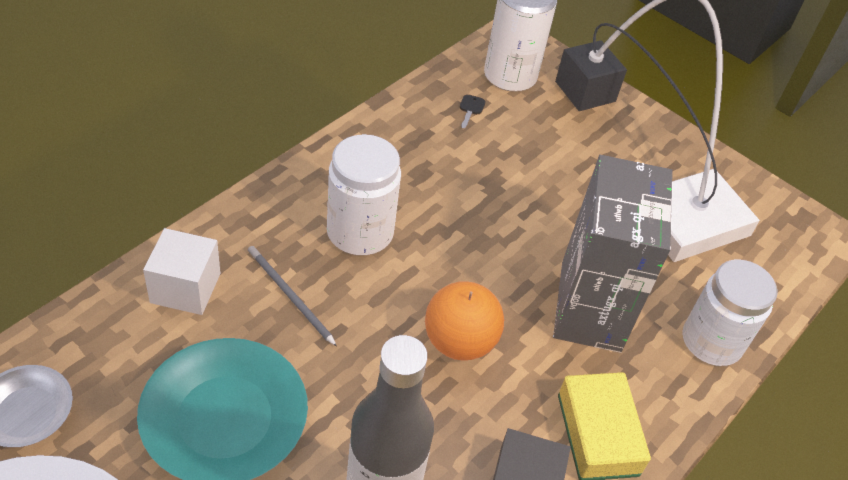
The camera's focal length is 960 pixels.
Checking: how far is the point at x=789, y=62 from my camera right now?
2465 mm
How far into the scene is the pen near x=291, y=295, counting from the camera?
916 mm
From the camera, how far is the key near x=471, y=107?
1119 mm
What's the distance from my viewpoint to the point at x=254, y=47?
2286 mm
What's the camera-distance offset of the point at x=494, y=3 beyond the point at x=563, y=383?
1632 mm
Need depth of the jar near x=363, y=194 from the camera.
893 mm
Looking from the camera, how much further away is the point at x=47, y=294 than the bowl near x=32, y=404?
960 mm
